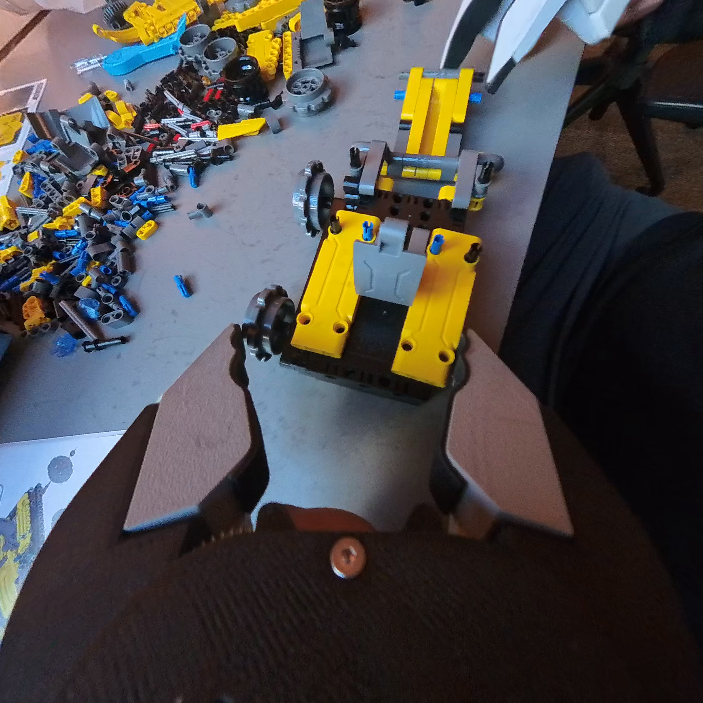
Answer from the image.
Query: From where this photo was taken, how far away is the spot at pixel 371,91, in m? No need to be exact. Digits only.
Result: 0.23
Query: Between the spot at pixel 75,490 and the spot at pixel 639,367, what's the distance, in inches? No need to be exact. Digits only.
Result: 12
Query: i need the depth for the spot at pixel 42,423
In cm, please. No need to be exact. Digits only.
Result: 18
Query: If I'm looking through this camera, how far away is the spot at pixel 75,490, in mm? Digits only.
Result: 161
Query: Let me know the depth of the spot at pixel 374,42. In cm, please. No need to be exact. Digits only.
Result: 25
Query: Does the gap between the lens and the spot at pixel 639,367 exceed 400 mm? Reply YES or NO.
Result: NO
